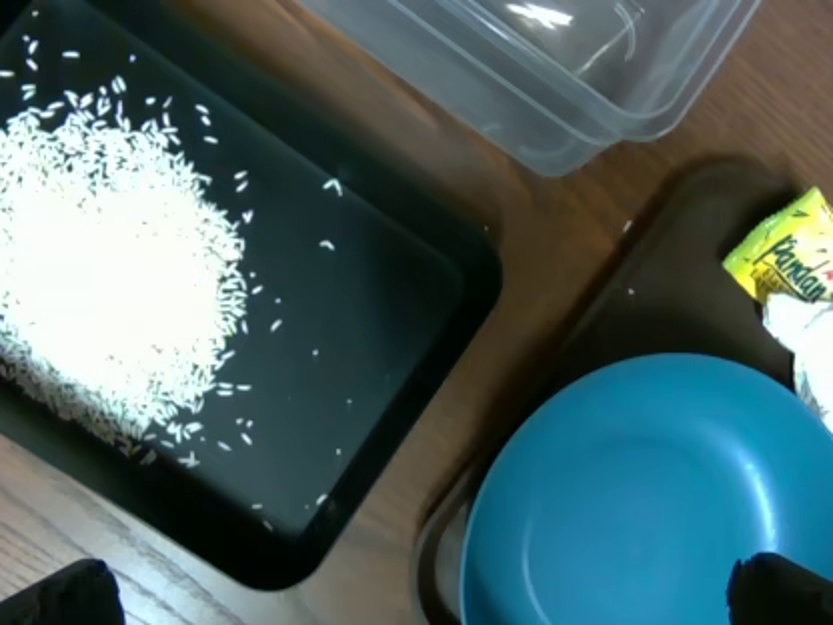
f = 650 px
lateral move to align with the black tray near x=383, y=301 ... Left: 19 millimetres.
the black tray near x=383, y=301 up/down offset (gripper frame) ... Down: 44 millimetres.
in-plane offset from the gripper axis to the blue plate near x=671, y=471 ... Right: 132 millimetres; down: 129 millimetres.
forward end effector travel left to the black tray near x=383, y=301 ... 234 millimetres.
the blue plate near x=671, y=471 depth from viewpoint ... 341 millimetres.
